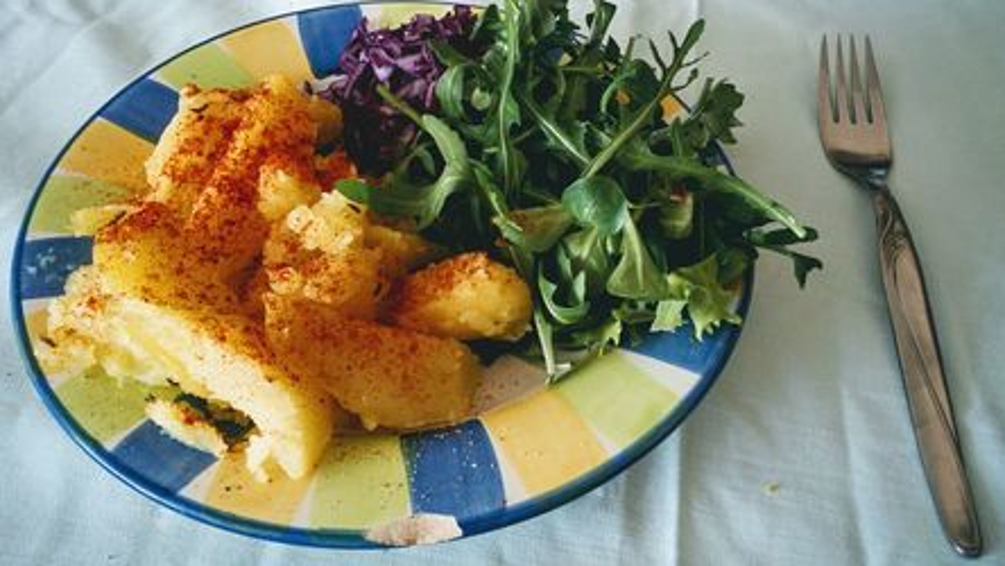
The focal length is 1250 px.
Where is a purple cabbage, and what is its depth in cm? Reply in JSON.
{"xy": [399, 75], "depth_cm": 51.0}
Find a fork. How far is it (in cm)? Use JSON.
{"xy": [899, 277], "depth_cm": 48.2}
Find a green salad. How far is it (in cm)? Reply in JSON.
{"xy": [562, 159], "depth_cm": 45.7}
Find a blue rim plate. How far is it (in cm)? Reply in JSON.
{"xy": [379, 465], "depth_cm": 39.4}
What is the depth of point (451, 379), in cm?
41.2
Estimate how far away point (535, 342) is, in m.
0.44
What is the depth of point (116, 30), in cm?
59.1
